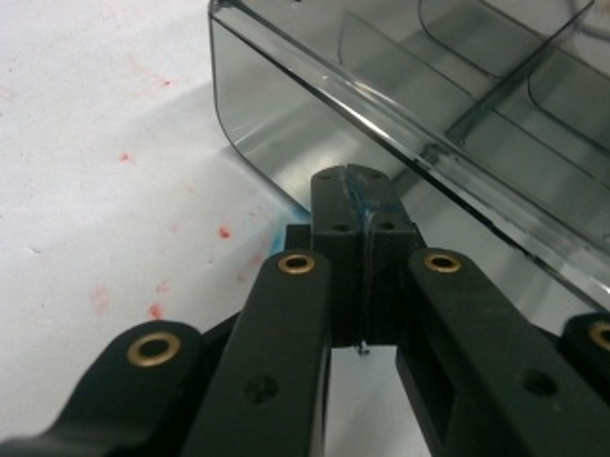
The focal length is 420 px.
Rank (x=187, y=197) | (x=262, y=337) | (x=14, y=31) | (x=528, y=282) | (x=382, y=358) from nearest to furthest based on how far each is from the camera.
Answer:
(x=262, y=337) → (x=528, y=282) → (x=382, y=358) → (x=187, y=197) → (x=14, y=31)

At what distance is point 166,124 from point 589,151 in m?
0.17

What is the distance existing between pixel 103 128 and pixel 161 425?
0.12 metres

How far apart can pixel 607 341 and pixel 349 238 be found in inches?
1.74

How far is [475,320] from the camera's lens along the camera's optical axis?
2.35 inches

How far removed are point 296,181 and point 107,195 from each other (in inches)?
2.21

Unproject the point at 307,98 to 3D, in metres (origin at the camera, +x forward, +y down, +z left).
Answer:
(0.098, -0.031, -0.001)

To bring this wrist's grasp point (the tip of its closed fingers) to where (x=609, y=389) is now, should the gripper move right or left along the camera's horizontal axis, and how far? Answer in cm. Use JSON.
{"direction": "right", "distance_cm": 2.9}

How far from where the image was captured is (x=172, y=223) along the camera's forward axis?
12.4 centimetres

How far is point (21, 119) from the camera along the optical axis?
5.34 inches

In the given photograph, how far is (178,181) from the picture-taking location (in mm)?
132

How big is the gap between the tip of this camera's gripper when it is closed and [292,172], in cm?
2.4

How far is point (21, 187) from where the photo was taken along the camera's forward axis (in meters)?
0.12

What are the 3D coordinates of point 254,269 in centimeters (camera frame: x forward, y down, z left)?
(12.0, 1.2, 1.4)

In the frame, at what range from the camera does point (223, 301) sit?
0.11 m

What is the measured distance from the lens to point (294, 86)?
0.325ft

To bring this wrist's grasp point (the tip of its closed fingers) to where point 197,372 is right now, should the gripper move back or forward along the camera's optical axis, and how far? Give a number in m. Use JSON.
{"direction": "back", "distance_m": 0.045}

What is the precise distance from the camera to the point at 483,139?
16.5 centimetres

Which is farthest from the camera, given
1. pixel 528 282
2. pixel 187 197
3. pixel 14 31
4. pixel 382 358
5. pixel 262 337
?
pixel 14 31

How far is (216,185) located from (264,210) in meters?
0.02

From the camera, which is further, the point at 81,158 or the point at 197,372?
the point at 81,158

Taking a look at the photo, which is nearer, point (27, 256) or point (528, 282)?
point (528, 282)

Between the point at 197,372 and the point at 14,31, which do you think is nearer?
the point at 197,372

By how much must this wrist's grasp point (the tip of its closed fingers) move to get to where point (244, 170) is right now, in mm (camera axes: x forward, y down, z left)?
(31, -15, 30)

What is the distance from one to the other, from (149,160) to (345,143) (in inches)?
2.72

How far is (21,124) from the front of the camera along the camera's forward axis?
134 millimetres

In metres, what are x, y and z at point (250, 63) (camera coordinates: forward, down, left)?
(0.105, -0.042, 0.014)
